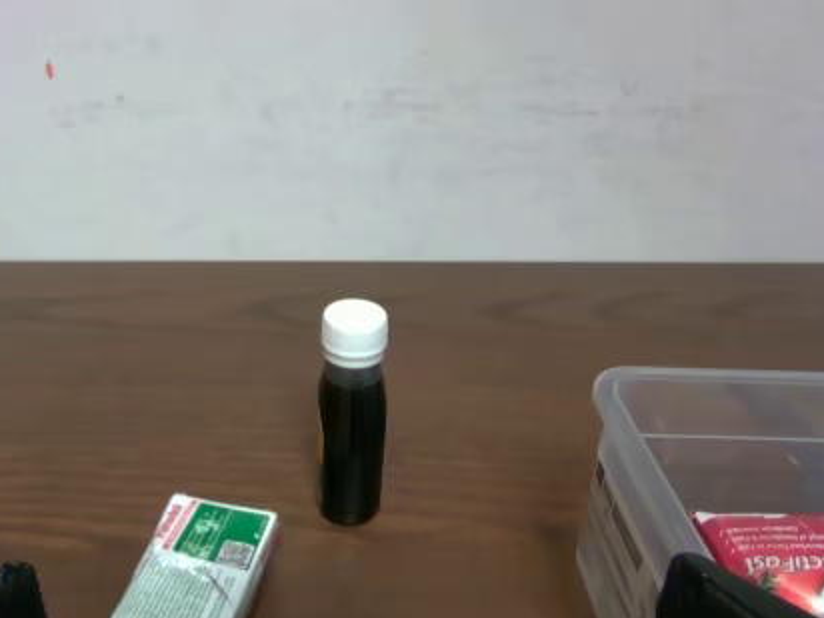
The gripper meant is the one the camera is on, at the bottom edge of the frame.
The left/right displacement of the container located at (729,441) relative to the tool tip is 17.9 cm to the right.
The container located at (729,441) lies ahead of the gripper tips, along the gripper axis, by 17.8 cm.
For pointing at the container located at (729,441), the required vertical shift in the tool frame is down.
